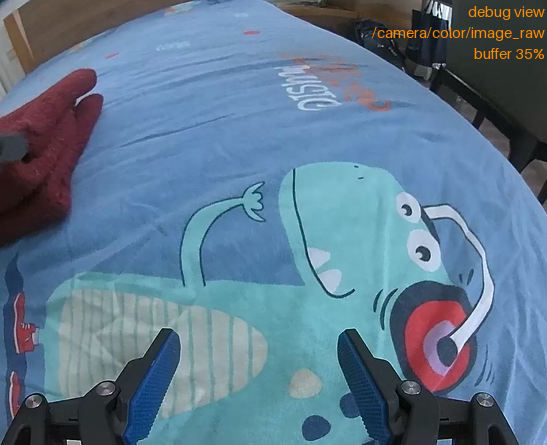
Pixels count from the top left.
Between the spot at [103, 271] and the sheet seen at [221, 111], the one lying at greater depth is the sheet seen at [221, 111].
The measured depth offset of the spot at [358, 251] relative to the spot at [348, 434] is 5.9 cm.
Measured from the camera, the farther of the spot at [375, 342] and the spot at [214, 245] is the spot at [214, 245].
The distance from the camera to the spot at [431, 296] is 13.4 cm.
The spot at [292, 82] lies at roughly 29.3 cm from the camera.
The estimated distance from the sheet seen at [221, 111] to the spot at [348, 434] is 27.1 cm.
